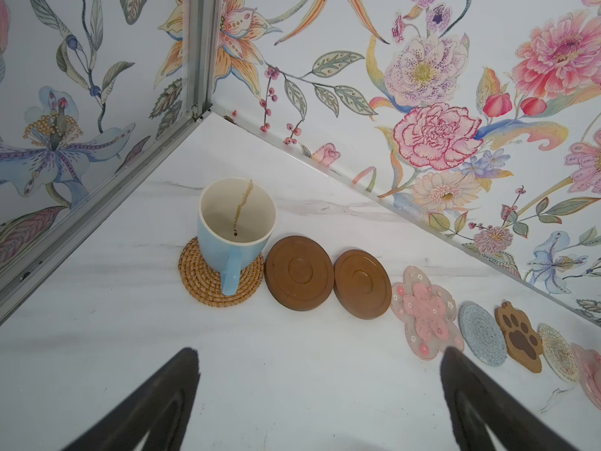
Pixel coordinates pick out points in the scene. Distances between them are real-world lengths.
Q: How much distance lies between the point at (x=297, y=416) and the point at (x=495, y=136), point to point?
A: 0.524 metres
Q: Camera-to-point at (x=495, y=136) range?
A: 0.432 metres
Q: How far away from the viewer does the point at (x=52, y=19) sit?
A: 0.245 metres
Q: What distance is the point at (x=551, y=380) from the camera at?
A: 0.464 metres
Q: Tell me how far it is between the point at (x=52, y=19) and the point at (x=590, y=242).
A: 0.949 metres
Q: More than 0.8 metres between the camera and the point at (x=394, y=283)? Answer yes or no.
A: No
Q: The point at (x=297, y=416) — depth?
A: 0.298 metres
